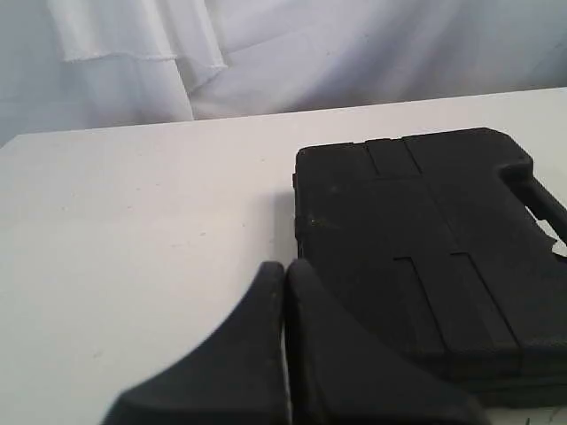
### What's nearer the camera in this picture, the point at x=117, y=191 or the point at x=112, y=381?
The point at x=112, y=381

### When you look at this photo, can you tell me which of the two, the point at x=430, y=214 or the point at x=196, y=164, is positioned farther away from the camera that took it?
The point at x=196, y=164

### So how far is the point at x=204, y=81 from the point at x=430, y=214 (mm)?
666 mm

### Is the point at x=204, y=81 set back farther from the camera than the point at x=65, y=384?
Yep

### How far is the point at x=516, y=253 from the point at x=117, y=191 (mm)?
443 mm

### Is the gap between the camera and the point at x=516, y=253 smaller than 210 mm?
Nope

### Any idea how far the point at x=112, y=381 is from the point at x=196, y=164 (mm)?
317 mm

